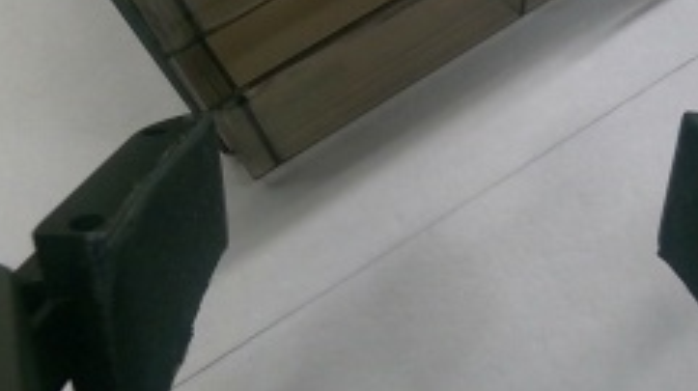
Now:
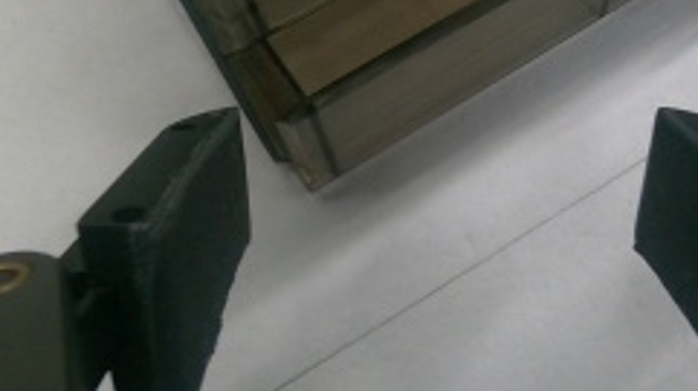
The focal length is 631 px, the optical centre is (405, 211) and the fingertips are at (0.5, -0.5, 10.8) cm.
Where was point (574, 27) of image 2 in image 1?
[498, 25]
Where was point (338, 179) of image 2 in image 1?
[280, 167]
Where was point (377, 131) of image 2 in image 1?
[313, 121]
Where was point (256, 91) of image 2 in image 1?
[194, 85]
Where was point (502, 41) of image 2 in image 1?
[424, 38]
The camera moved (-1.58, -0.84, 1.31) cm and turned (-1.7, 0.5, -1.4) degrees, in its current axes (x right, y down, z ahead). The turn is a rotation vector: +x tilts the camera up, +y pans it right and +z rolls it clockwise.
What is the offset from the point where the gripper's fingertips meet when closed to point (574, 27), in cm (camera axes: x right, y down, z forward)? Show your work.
In image 1: (498, 25)
Lens distortion: small
Without the rotation = (498, 25) rotated by (1.7, -0.5, 1.4) degrees = (498, 7)
Disparity in x = 498 - 574 = -76 px
Pixels from centre = 498 - 405 = 93 px
Depth = (focal length × move right - pixels from centre × move ahead) / disparity = (631 × (-1.58) - 93 × 1.31) / (-76) = (-996.98 - 121.83) / (-76) = -1118.81 / (-76) = 14.7 cm
Right of the camera = (x - centre x) × depth / focal length = (574 - 405) × 14.7 / 631 = 3.9 cm
Down from the camera = (y - centre y) × depth / focal length = (27 - 211) × 14.7 / 631 = -4.3 cm
Offset = (right, down, depth) - fingertips = (3.9, -4.3, 14.7) - (0.5, -0.5, 10.8) = (3.4, -3.8, 3.9) cm
Is that point where the fingertips would close? no
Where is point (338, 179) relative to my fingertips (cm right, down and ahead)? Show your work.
In image 1: (280, 167)
Lens distortion: small
Without the rotation = (280, 167) rotated by (1.7, -0.5, 1.4) degrees = (275, 145)
Disparity in x = 275 - 338 = -63 px
Pixels from centre = 275 - 405 = -130 px
Depth = (focal length × move right - pixels from centre × move ahead) / disparity = (631 × (-1.58) - (-130) × 1.31) / (-63) = (-996.98 - (-170.3)) / (-63) = -826.68 / (-63) = 13.1 cm
Right of the camera = (x - centre x) × depth / focal length = (338 - 405) × 13.1 / 631 = -1.4 cm
Down from the camera = (y - centre y) × depth / focal length = (179 - 211) × 13.1 / 631 = -0.7 cm
Offset = (right, down, depth) - fingertips = (-1.4, -0.7, 13.1) - (0.5, -0.5, 10.8) = (-1.9, -0.2, 2.3) cm
Is that point where the fingertips would close? no
